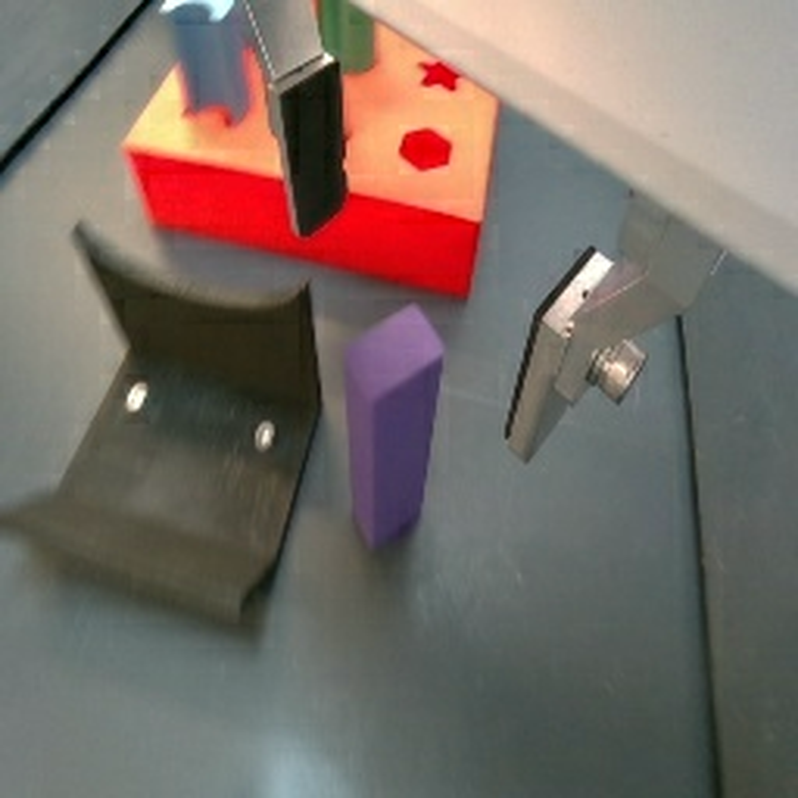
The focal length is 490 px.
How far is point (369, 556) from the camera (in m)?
0.24
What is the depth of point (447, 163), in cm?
30.5
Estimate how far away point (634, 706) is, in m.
0.22
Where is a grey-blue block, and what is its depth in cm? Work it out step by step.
Pixel: (210, 38)
Endpoints: (182, 65), (240, 51)
Size in the image = √((240 - 182)² + (65 - 51)²) = 60 px
True size ≈ 3.8 cm
Distance = focal length × true size / size in the image = 490 × 3.8 / 60 = 31.0 cm
